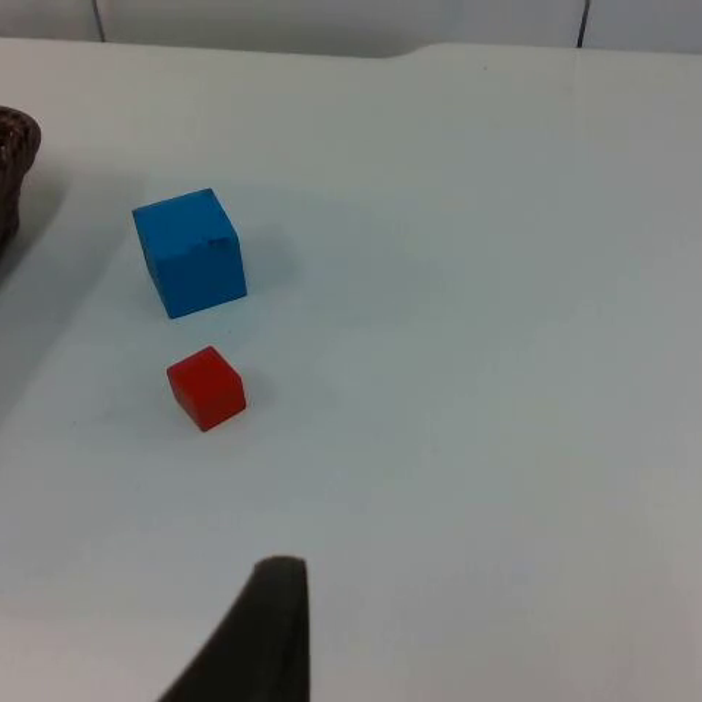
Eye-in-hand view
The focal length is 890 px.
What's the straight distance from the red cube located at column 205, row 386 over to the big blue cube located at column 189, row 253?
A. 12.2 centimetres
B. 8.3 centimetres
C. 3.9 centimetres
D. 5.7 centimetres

B

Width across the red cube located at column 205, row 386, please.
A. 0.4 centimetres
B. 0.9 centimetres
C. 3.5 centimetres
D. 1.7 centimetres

C

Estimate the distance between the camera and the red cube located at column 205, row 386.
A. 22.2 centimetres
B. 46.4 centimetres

B

